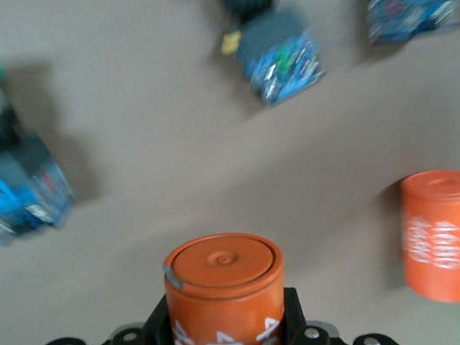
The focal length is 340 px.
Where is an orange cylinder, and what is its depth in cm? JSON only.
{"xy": [222, 278], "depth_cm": 11.3}
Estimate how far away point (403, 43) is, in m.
0.207
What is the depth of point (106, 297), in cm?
21.6
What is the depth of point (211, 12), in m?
0.179
